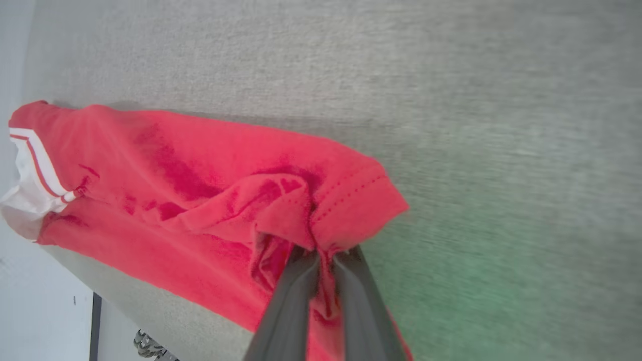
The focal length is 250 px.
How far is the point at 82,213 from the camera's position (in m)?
0.226

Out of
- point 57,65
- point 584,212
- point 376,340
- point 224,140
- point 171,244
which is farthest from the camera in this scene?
point 57,65

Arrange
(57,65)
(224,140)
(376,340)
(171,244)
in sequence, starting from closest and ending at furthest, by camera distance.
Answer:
(376,340)
(224,140)
(171,244)
(57,65)

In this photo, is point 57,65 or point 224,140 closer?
point 224,140

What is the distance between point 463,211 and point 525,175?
27 mm

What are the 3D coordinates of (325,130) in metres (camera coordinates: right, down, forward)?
(0.003, -0.025, 0.129)

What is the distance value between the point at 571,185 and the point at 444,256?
0.177 ft

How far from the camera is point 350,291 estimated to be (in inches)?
2.69

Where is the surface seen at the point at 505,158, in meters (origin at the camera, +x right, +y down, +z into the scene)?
(0.075, -0.008, 0.099)

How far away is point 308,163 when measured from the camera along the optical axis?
0.373ft

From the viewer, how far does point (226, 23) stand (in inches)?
6.37

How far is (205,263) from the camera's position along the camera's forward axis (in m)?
0.159

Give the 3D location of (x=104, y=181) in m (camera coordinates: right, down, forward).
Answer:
(-0.173, 0.002, 0.196)

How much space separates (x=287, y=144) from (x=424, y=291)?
0.304ft

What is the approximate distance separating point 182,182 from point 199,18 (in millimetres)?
118

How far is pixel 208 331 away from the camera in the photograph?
180 millimetres

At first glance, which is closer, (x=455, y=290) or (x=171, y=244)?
(x=455, y=290)

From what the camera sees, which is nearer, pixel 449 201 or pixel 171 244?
pixel 449 201

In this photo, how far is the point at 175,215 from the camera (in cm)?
16.0

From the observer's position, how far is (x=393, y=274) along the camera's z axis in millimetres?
117

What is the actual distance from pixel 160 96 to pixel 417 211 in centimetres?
19.8

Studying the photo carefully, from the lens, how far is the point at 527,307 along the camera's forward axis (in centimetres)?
9.5

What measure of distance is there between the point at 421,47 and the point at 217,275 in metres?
0.169
